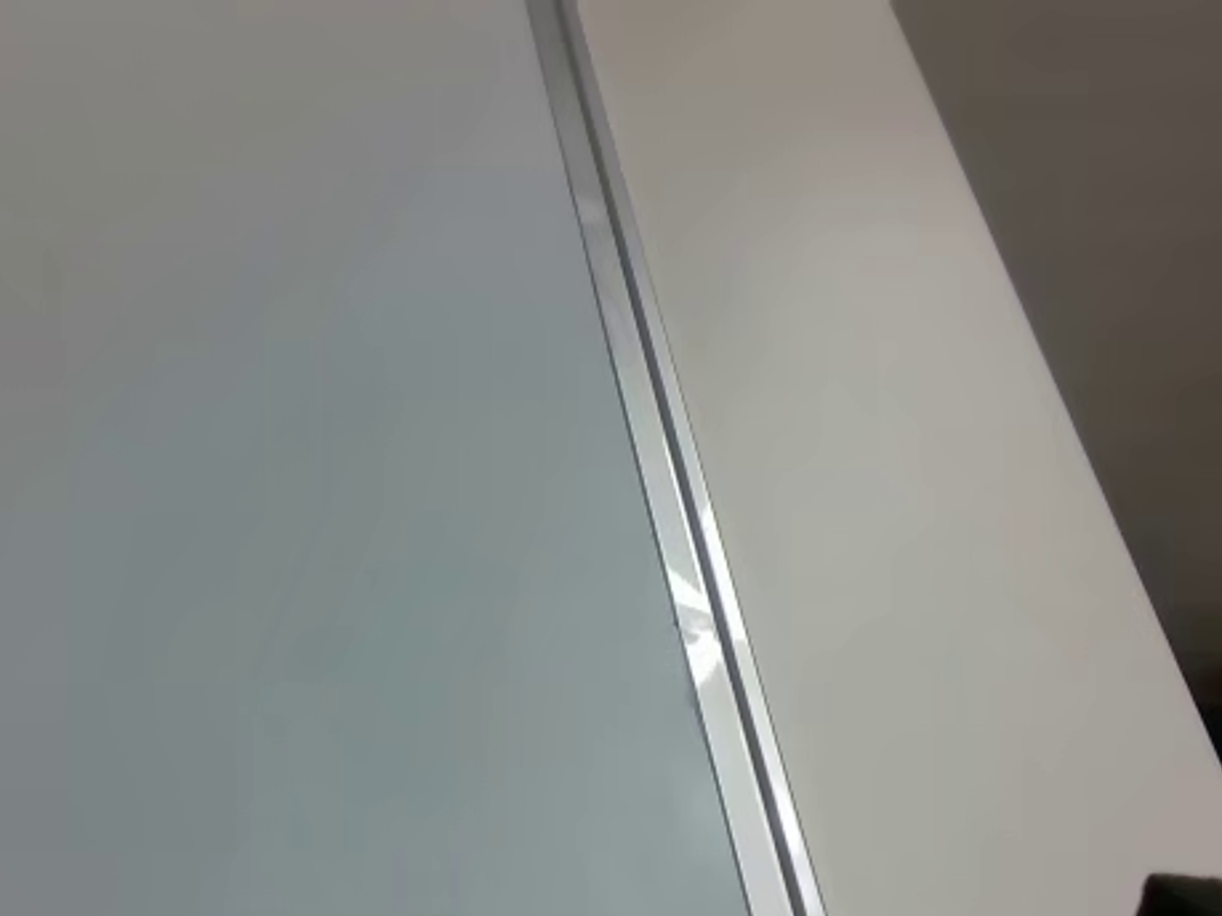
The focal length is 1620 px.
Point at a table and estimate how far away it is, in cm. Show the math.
Position in the image: (941, 533)
Opposite edges: (743, 674), (1133, 566)
Size in the image = sqrt((1133 - 743)^2 + (674 - 566)^2) = 405 px
Physical size ≈ 11.6 cm
Depth = focal length * physical size / size in the image = 1620 * 11.6 / 405 = 46.4 cm
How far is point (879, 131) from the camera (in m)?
0.568
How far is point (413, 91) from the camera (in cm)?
58.5
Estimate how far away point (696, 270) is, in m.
0.524
